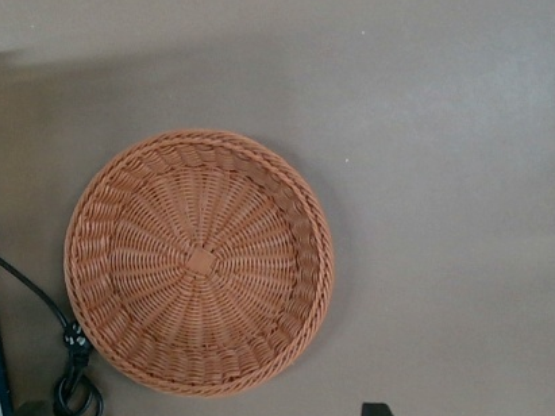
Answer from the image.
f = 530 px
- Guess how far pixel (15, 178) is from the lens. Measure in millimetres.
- About 603 millimeters
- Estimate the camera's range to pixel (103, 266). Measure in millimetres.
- About 590 millimeters
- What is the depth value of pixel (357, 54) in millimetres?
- About 600 millimeters
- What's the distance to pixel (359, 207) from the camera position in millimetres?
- About 610 millimeters
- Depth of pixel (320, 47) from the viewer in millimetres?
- About 599 millimeters
